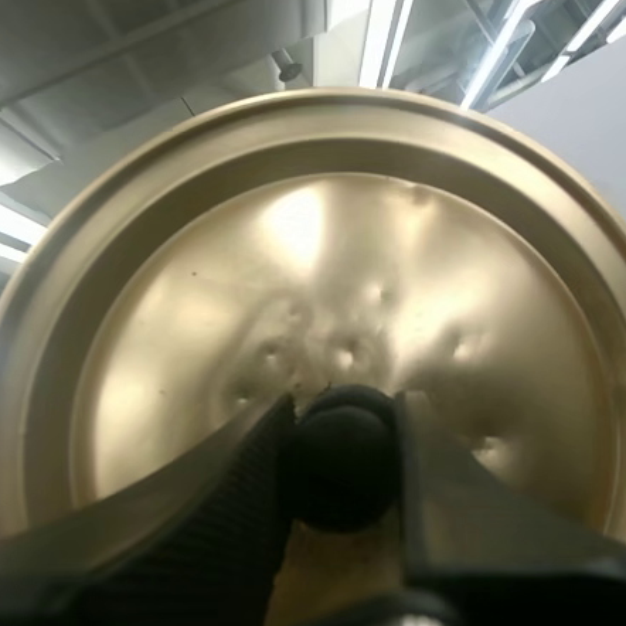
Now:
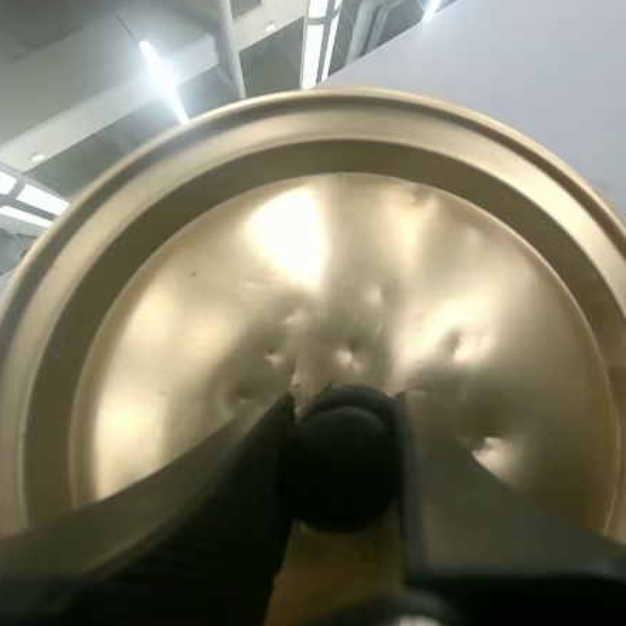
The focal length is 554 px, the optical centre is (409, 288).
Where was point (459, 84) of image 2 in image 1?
hidden
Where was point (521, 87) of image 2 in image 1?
hidden
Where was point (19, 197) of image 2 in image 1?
hidden
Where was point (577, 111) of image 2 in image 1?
[623, 202]
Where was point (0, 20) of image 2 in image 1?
[82, 104]
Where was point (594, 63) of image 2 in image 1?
out of view
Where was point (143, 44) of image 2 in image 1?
hidden
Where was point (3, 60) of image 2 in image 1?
[79, 138]
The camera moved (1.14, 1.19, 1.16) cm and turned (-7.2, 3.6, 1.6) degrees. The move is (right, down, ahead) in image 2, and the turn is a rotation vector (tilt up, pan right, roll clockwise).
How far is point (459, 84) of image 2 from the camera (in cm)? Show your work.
Same point in image 1: hidden, so can't triangulate
Depth by eye ≈ 47.7 cm
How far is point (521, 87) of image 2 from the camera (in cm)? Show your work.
Same point in image 1: hidden, so can't triangulate
Depth by eye ≈ 49.1 cm
